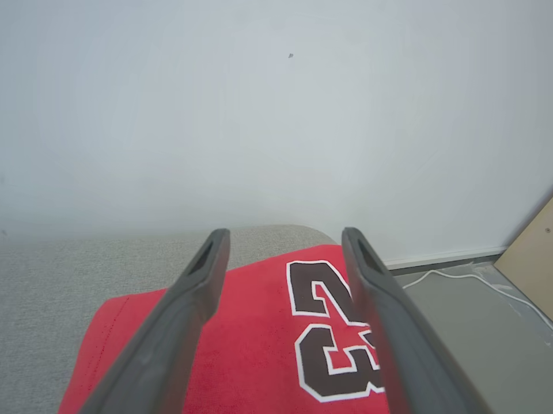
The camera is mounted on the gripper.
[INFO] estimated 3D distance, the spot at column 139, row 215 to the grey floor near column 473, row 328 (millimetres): 806
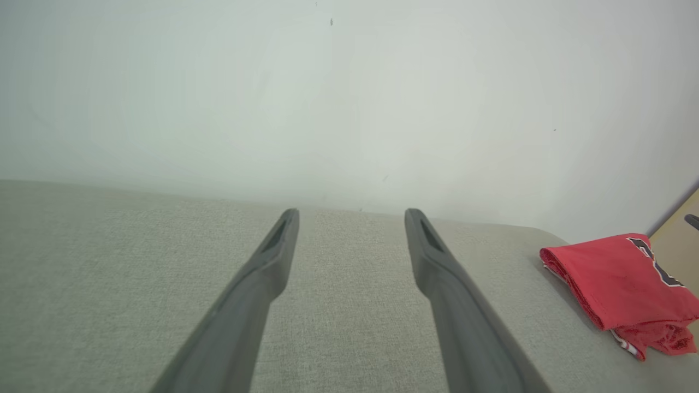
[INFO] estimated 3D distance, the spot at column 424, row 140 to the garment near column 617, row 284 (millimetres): 362
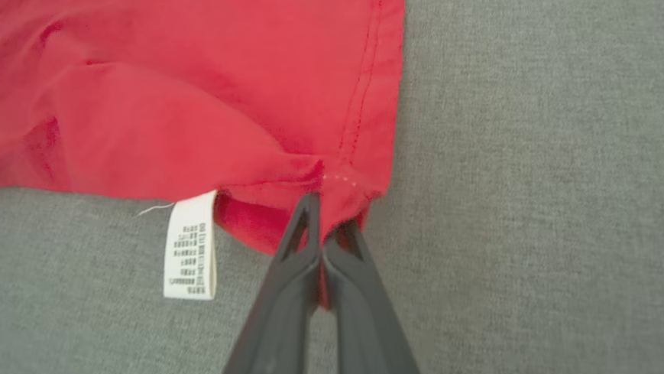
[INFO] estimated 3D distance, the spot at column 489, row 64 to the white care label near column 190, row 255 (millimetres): 154
